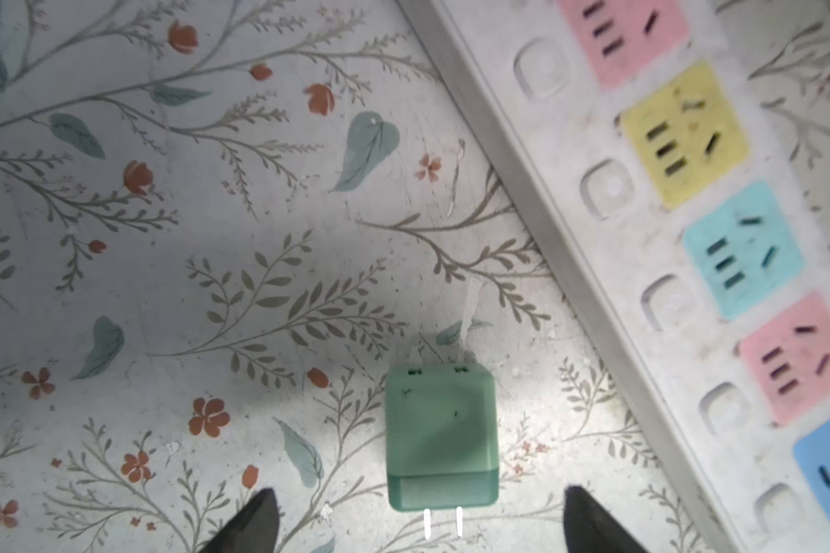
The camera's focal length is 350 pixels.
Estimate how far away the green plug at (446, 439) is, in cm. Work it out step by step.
Real size: about 3.9 cm
Opposite edges: (385, 443), (497, 437)
Size in pixels = sqrt((497 - 385)^2 + (443 - 437)^2) = 112 px
Depth = focal length * real size / size in pixels = 350 * 3.9 / 112 = 12.2 cm
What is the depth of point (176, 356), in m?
0.143
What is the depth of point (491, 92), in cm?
11.2
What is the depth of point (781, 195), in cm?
11.7
